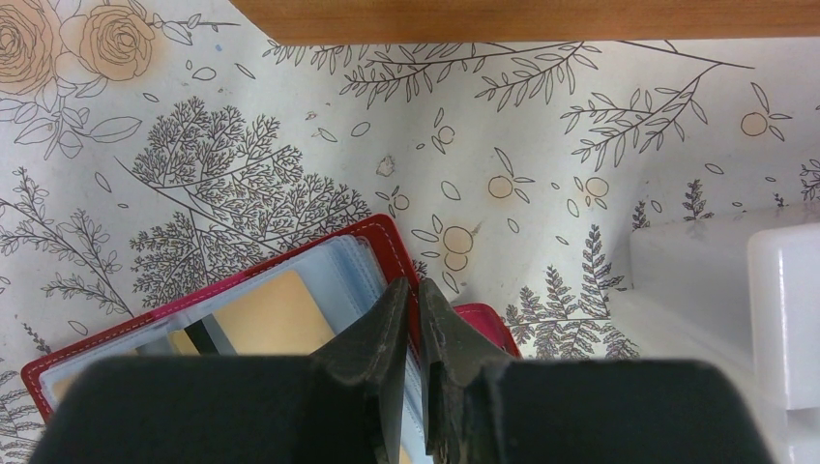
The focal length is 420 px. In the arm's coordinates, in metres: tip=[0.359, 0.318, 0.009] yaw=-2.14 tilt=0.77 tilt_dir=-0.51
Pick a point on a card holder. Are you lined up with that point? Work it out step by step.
Card holder: at (375, 235)
Spot straight below the gripper: (412, 285)
Gap right in the picture ≈ -0.013 m
Gap up in the picture ≈ 0.019 m
Picture right, in the arm's axes = (cos(yaw), sin(yaw)) = (cos(-2.14), sin(-2.14)) = (-0.539, -0.842)
Picture up, in the arm's axes = (-sin(yaw), cos(yaw)) = (0.842, -0.539)
Move = gap right × picture right + gap up × picture up = -0.013 × (-0.539, -0.842) + 0.019 × (0.842, -0.539) = (0.023, 0.001) m
Goal = tip + move = (0.359, 0.318) + (0.023, 0.001) = (0.382, 0.319) m
Length of the move = √(0.023² + 0.001²) = 0.023 m
Lined up (within 0.02 m)? 0.023 ≥ 0.02, so no
